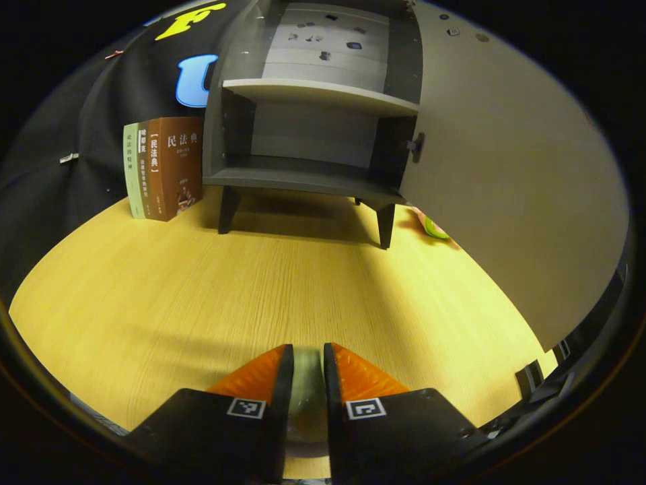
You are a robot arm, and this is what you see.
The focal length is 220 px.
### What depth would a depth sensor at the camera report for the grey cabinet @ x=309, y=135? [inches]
20.4in

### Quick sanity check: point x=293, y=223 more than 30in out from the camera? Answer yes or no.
no

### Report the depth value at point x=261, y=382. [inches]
3.2in

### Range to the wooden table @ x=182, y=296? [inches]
9.1in

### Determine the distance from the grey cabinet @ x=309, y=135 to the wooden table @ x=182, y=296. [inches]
20.6in

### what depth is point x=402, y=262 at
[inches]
15.5in

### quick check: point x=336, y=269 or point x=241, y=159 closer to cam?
point x=336, y=269

